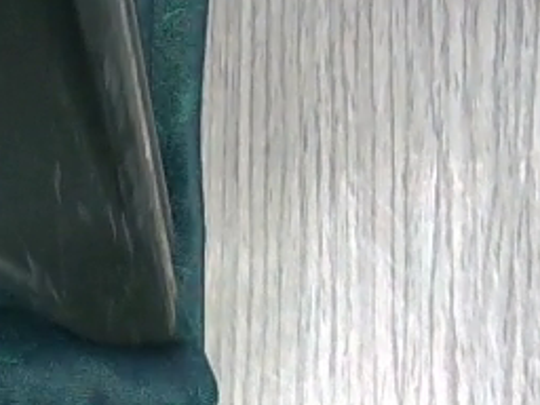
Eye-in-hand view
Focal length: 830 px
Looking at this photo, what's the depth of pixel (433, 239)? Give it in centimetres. I'd estimate 16.6 cm.
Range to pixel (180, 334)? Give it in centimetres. The depth is 13.2 cm.
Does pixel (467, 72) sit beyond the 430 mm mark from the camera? No
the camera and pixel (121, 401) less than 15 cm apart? Yes
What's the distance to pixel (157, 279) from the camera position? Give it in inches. Close to 4.6 in.
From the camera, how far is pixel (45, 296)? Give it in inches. 4.6 in from the camera.
